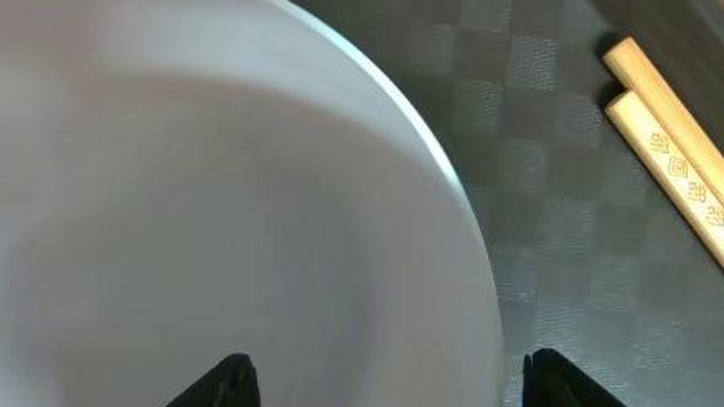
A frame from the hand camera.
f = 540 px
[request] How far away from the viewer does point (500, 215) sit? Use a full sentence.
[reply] Point (500, 215) lies at roughly 12.6 centimeters from the camera.
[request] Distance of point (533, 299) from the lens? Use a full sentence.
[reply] From the lens, point (533, 299) is about 12.5 centimeters away.
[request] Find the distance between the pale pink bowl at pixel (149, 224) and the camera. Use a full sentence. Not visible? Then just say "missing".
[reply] The pale pink bowl at pixel (149, 224) sits 11.7 centimeters from the camera.
